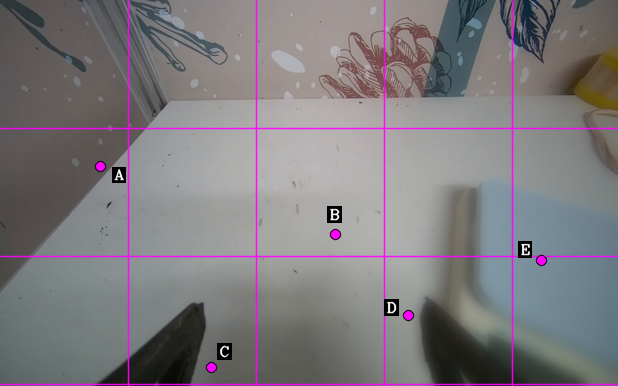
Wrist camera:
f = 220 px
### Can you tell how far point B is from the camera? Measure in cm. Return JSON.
{"estimate_cm": 20.7}

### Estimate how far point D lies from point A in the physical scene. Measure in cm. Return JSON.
{"estimate_cm": 44.5}

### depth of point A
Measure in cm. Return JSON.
{"estimate_cm": 33.2}

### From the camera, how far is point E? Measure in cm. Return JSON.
{"estimate_cm": 15.3}

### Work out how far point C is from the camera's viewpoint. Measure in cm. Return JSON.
{"estimate_cm": 14.0}

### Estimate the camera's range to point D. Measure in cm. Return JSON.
{"estimate_cm": 16.0}

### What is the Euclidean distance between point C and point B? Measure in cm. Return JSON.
{"estimate_cm": 13.1}

